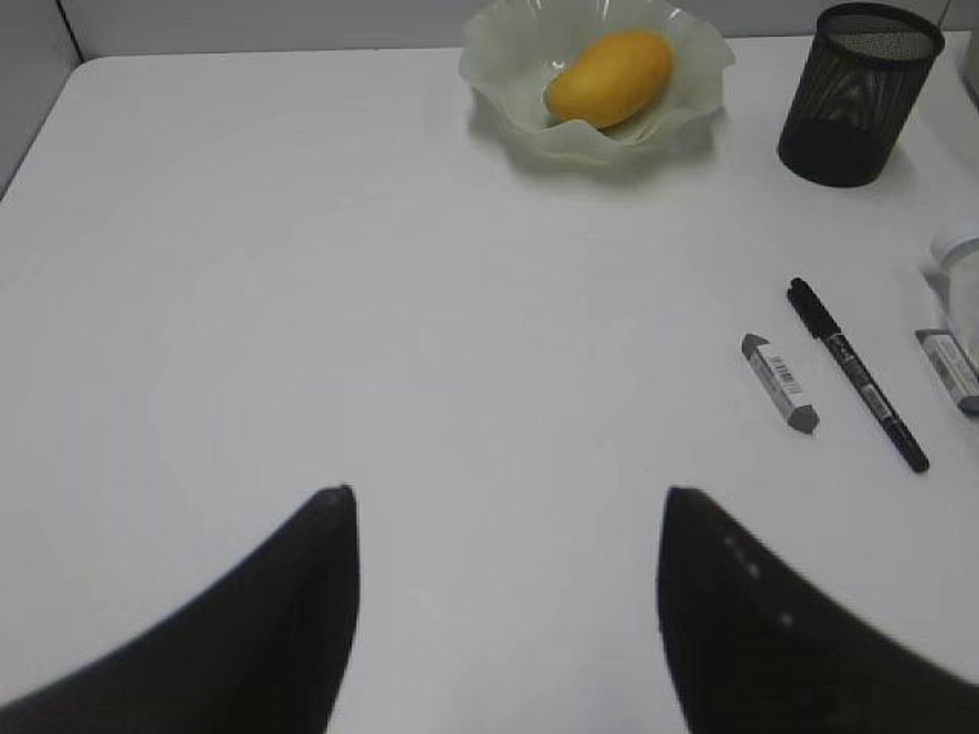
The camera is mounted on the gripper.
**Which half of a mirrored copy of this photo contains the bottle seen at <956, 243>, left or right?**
left

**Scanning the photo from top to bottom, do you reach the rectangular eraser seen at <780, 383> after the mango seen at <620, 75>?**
yes

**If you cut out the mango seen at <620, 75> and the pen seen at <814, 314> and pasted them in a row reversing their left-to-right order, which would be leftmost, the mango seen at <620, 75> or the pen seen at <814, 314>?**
the pen

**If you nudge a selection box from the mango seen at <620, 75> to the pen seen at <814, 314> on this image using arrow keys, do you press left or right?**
right

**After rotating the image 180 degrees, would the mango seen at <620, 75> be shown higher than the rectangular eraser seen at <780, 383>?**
no

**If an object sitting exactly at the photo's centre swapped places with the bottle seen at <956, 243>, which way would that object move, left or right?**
right

